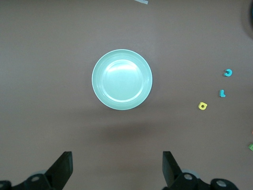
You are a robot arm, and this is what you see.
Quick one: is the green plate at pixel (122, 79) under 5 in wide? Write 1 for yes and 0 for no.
0
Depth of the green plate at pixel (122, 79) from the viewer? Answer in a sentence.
From where the picture was taken, the green plate at pixel (122, 79) is about 521 mm away.
